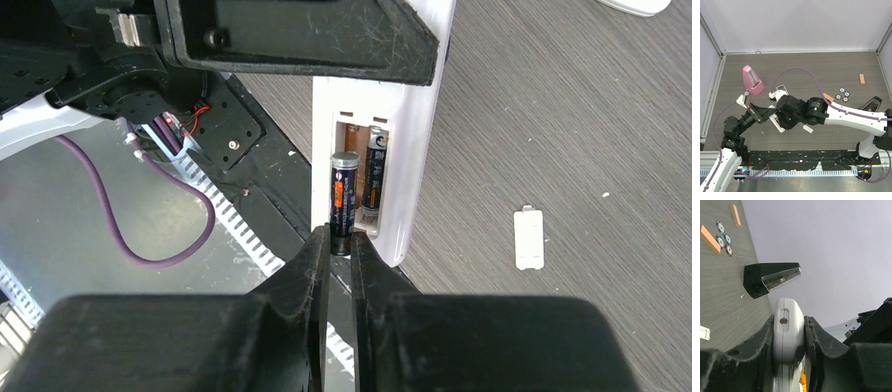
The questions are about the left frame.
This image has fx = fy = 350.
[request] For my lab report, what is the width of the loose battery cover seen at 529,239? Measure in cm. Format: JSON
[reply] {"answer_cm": 2.6}
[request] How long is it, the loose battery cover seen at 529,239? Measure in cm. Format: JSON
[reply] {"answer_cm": 6.1}
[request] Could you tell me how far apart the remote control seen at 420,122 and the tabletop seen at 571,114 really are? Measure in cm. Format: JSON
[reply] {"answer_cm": 24.0}
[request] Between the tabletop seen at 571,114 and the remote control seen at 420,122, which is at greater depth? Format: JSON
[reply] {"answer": "tabletop"}
